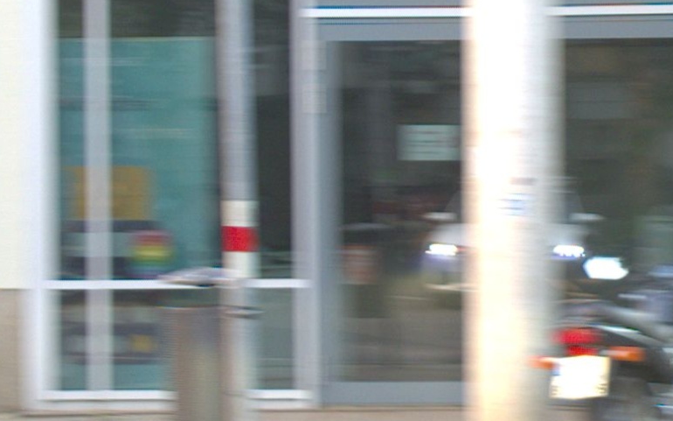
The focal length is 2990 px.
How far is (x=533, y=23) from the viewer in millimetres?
14365

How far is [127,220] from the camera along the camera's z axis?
18051mm

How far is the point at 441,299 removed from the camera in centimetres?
1795

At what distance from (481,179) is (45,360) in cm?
284

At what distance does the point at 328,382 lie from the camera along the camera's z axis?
709 inches

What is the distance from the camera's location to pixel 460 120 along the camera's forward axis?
1792cm

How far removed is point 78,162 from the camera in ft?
59.6

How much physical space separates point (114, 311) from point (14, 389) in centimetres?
76

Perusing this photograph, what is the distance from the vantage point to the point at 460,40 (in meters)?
17.9

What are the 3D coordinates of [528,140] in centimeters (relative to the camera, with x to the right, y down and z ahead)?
(92, -34, 1437)

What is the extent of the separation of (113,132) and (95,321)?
3.77 ft

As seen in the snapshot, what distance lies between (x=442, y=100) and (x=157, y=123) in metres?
1.75

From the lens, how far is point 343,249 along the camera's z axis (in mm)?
17983

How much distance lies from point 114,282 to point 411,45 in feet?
7.43

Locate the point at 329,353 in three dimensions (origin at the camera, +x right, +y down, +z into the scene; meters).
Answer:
(-0.04, 0.85, 18.03)

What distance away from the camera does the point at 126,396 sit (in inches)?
712

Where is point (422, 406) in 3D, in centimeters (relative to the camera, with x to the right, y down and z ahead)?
(52, 117, 1794)
